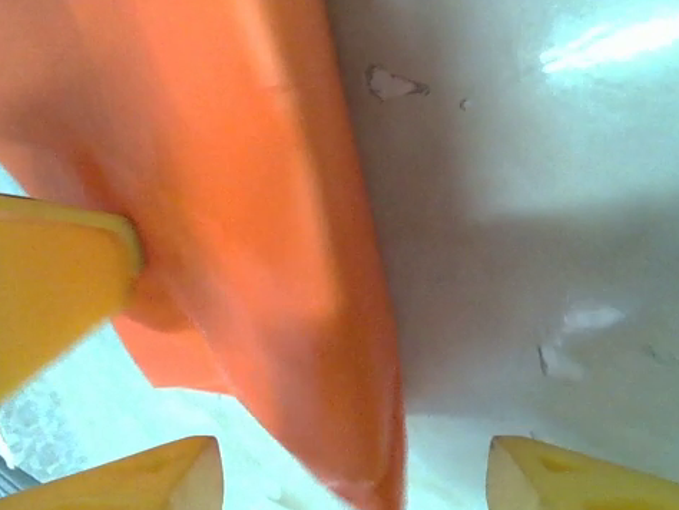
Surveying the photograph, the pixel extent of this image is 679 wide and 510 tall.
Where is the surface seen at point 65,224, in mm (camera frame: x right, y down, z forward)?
(-48, -5, 99)

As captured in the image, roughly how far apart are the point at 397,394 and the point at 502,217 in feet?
0.134

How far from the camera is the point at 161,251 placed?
0.121 m

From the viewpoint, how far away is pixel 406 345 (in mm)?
114

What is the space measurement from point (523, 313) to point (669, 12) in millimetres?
48

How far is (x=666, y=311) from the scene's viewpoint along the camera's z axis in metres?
0.077

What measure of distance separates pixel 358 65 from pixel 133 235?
0.061m

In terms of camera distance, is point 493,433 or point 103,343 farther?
point 103,343

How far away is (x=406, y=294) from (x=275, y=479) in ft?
0.320

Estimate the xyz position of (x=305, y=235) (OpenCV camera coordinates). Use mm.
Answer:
(-5, -3, 89)

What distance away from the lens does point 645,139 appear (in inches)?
2.76

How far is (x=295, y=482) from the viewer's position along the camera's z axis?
0.553ft

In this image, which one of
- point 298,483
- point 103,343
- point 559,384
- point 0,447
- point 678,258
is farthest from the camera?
point 0,447

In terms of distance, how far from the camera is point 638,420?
0.283ft

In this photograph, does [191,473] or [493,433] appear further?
[493,433]

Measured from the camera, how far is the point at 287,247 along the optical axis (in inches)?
3.62

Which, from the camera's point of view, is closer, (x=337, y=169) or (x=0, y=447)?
(x=337, y=169)

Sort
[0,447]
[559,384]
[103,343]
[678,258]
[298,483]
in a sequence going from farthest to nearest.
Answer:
[0,447] → [103,343] → [298,483] → [559,384] → [678,258]

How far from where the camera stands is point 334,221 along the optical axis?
89 millimetres

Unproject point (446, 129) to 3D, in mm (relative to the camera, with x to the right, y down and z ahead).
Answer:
(17, -20, 89)

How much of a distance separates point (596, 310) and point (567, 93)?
0.032 meters

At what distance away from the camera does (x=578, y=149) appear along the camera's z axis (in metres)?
0.076

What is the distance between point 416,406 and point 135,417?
6.48 inches
